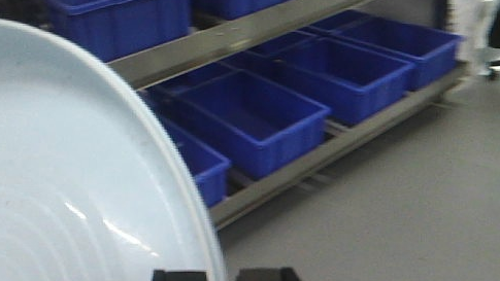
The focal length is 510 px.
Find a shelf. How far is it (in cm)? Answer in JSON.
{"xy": [282, 24], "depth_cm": 167.8}
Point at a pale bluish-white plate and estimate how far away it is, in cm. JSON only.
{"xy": [15, 247], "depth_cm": 18.8}
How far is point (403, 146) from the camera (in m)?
2.260
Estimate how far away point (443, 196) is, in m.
1.870
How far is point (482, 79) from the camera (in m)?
2.772
